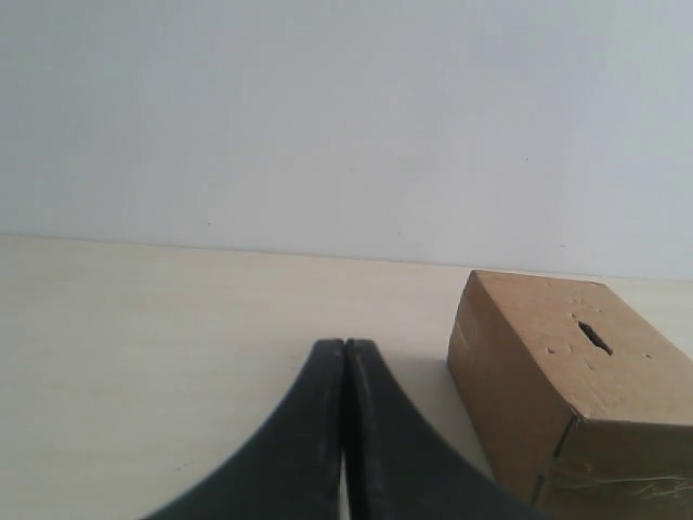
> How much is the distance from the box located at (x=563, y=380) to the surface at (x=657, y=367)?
About 8.6 cm, straight-line.
